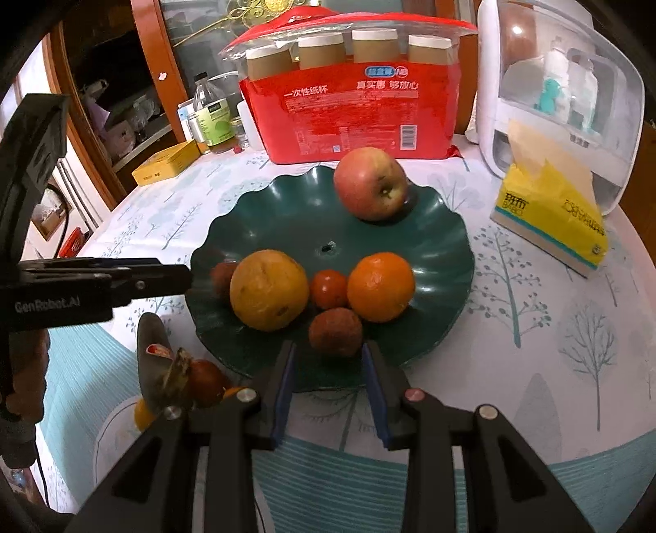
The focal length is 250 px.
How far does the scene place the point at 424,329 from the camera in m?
0.149

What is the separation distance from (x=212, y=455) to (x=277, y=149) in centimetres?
37.5

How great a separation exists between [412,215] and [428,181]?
0.093 metres

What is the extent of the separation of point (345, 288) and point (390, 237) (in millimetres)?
84

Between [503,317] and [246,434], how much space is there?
188mm

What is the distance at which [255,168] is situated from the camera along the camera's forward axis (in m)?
0.372

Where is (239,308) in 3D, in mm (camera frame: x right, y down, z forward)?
(-58, 17, 152)

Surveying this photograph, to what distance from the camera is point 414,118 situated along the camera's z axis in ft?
0.849

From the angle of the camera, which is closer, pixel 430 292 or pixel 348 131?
pixel 430 292

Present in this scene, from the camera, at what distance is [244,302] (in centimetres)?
14.8

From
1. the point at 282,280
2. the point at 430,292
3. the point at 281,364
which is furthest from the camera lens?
the point at 430,292

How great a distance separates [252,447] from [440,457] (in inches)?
2.25

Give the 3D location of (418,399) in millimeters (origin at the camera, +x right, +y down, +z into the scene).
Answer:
(30, 40, 74)

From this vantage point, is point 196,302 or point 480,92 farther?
point 480,92

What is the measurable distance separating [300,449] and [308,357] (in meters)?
0.062

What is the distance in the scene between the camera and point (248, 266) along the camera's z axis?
0.154 m

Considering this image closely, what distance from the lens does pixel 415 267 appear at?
0.634ft

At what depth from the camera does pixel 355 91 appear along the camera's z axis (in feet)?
0.782

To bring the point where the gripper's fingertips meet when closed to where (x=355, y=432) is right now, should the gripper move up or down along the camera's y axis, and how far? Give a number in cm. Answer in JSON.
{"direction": "down", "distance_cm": 5.6}

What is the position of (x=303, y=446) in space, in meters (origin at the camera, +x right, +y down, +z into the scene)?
(-0.016, 0.102, 0.131)

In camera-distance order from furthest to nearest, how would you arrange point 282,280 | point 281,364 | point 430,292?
point 430,292 → point 282,280 → point 281,364

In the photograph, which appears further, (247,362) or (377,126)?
(377,126)

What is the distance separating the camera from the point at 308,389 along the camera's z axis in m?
0.128

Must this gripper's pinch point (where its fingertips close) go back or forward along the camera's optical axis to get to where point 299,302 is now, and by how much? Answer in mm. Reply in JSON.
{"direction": "forward", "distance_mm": 27}

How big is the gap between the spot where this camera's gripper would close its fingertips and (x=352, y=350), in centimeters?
2.1

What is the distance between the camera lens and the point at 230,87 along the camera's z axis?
38.4 centimetres

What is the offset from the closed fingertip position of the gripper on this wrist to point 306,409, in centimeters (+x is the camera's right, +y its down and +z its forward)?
(-1.6, 4.6, 1.7)
